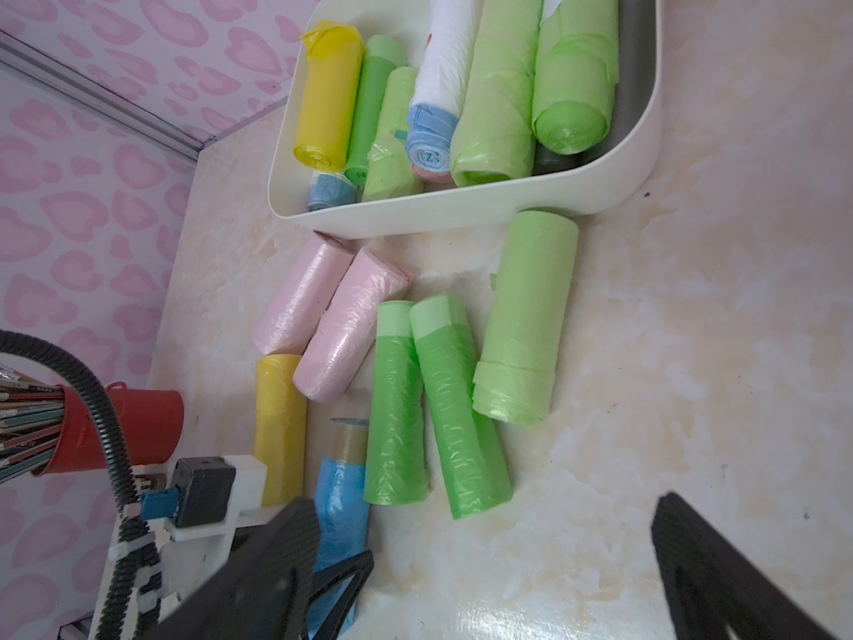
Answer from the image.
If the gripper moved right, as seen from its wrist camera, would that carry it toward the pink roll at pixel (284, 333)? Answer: no
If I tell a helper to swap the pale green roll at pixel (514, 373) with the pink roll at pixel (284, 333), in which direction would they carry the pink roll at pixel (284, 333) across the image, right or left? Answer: right
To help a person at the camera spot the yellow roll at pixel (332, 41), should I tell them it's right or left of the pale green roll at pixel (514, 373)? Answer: left
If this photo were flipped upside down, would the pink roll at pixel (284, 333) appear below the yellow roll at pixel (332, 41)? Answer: no
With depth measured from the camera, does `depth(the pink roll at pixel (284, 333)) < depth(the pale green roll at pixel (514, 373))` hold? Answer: no
